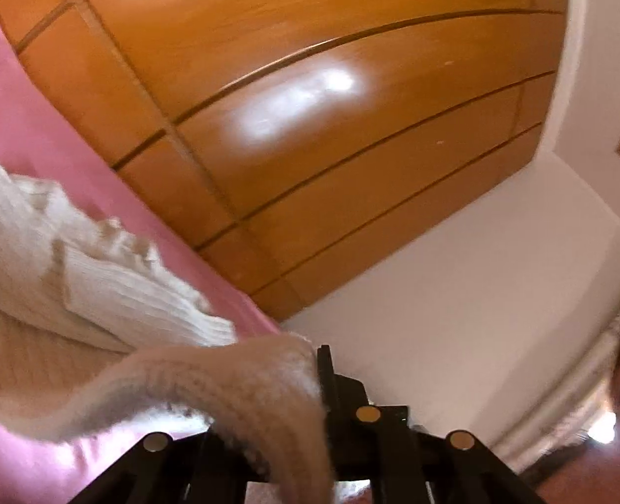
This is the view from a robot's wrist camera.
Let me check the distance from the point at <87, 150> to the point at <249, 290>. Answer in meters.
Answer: 0.761 m
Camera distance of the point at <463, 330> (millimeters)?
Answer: 1282 mm
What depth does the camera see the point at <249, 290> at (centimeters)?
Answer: 109.8 cm
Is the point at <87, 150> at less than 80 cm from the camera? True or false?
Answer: true
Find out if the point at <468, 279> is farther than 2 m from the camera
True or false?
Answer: false
